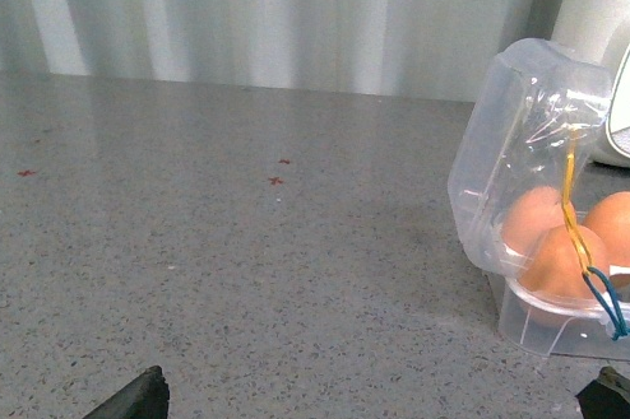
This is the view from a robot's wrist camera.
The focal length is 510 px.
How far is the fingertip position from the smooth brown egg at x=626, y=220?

~23.6 centimetres

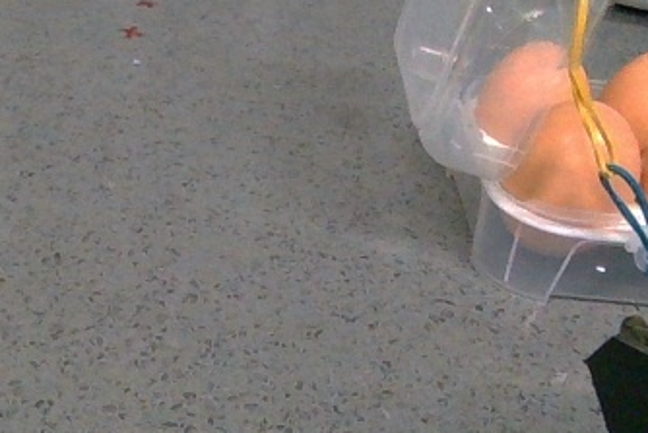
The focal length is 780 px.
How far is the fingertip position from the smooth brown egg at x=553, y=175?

~17.5 centimetres

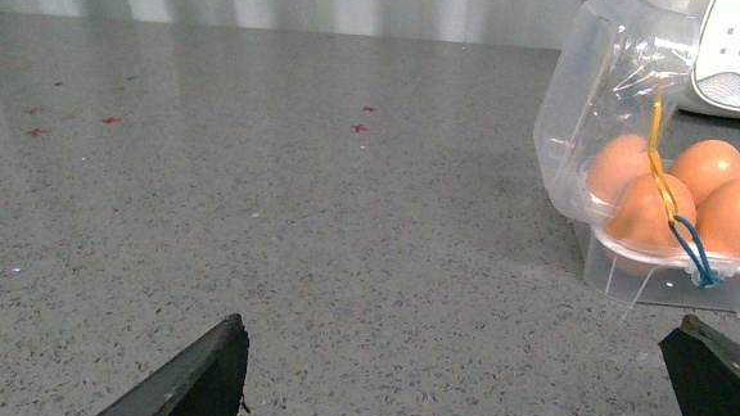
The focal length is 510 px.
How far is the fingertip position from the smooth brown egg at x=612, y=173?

~18.6 centimetres

